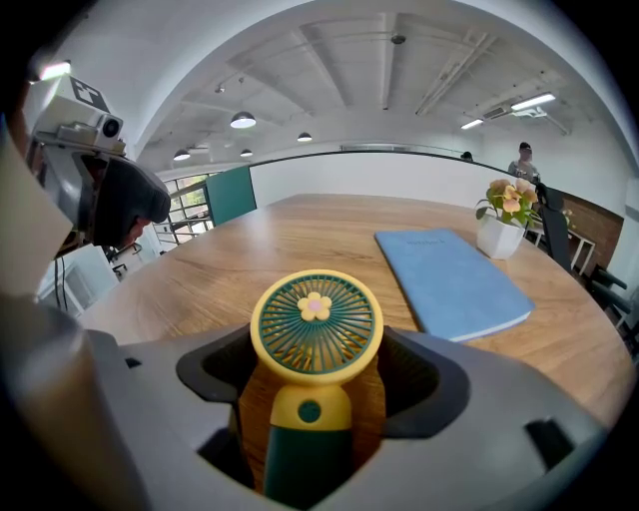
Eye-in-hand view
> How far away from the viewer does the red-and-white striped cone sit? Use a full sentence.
There isn't a red-and-white striped cone in this view.
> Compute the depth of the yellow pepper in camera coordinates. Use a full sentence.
I'd need a view that shows the yellow pepper, and this one doesn't.
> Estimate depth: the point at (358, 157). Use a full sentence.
The point at (358, 157) has a depth from the camera of 0.677 m.
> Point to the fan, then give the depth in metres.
(316, 322), 0.095 m
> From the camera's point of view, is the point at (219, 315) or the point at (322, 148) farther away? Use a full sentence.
Comparing the point at (322, 148) with the point at (219, 315), the object at greater depth is the point at (322, 148).
